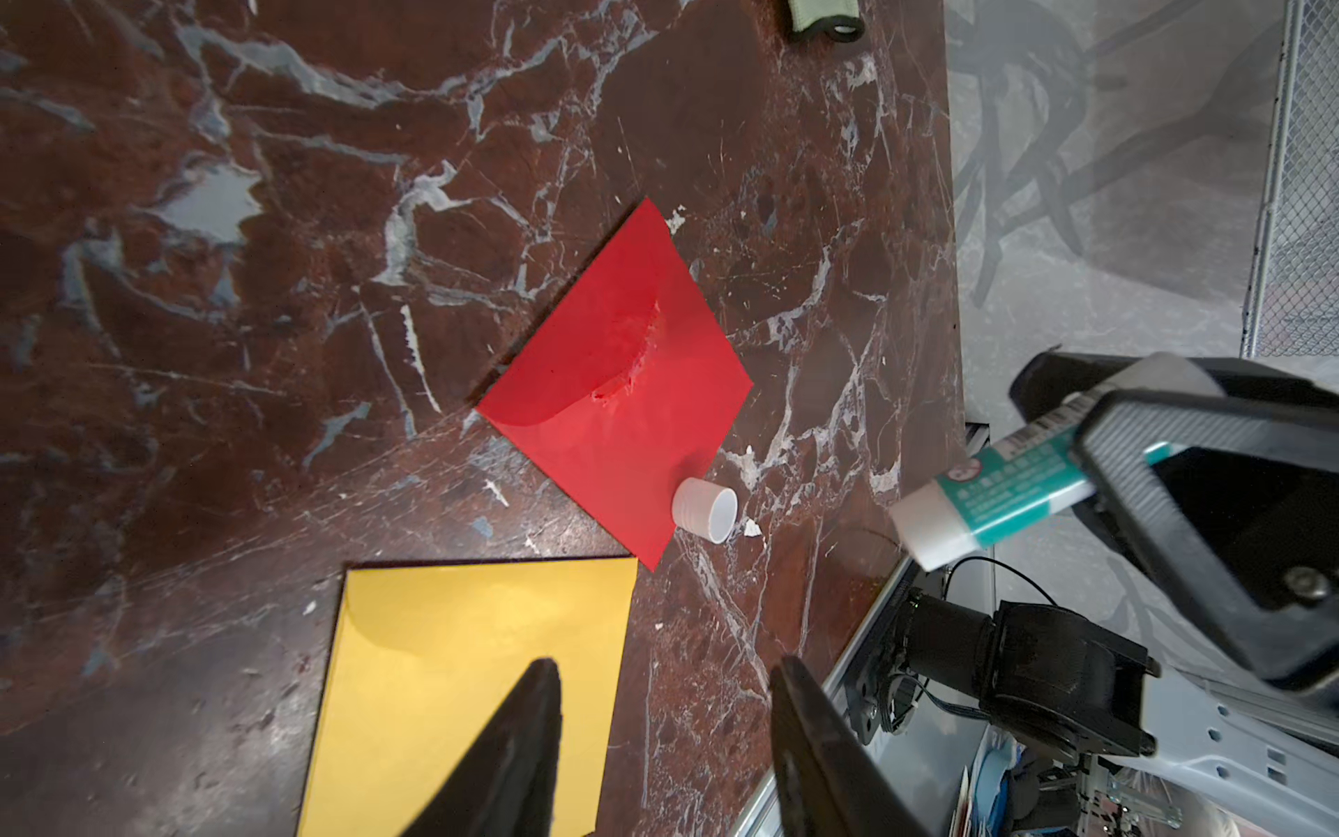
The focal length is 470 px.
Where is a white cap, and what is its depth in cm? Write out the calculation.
Location: (704, 510)
Edge pixels: (675, 493), (734, 521)
Span in pixels = √((734 − 675)² + (521 − 493)²) = 65 px
True span ≈ 3.0 cm
Depth = focal length × true span ÷ span in pixels = 470 × 3.0 ÷ 65 = 21.7 cm
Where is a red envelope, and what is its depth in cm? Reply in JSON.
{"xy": [616, 399], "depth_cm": 19.2}
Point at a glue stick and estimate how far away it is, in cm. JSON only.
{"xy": [1020, 480], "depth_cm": 13.0}
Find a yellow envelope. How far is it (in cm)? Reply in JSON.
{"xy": [439, 635], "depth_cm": 15.2}
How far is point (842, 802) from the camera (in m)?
0.061
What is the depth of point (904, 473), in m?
0.430
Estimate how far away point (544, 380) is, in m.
0.170
